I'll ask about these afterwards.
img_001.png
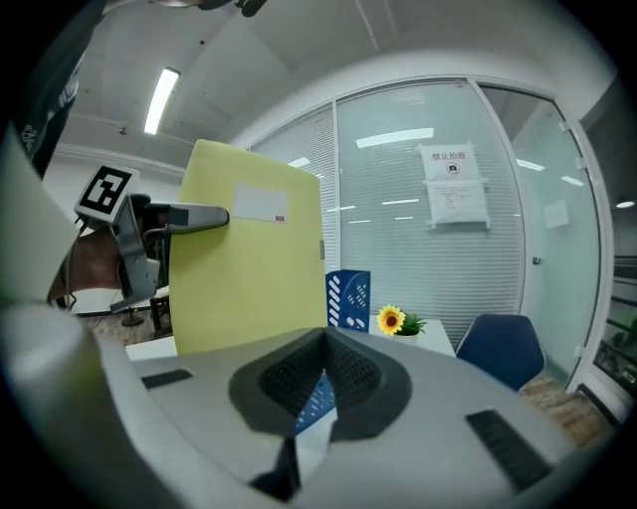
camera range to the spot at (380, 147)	797 mm
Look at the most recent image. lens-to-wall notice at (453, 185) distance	600 mm
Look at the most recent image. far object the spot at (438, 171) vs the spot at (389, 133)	the spot at (389, 133)
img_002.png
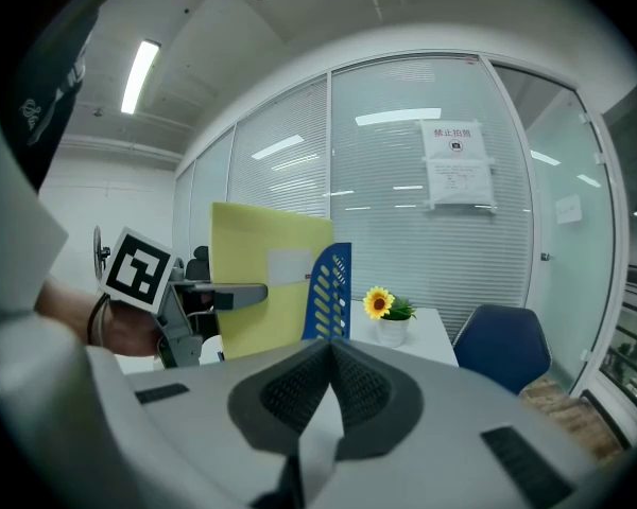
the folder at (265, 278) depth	224 mm
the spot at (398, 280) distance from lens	735 mm
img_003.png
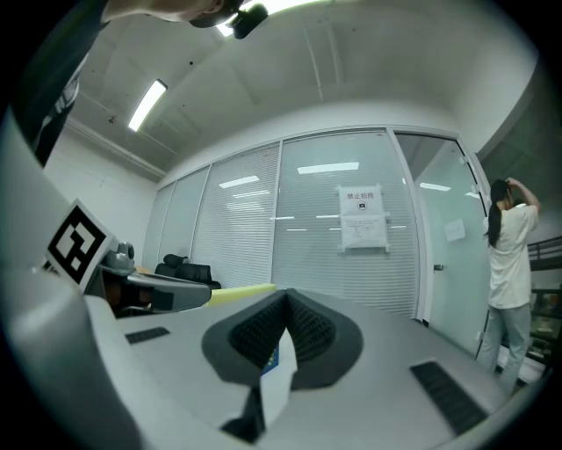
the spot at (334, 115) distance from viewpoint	1198 mm
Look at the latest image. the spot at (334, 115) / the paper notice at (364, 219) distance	1240 mm
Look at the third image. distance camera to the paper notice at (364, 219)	849 mm
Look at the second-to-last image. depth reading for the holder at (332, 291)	300 mm
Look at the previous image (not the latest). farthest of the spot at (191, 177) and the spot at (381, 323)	the spot at (191, 177)
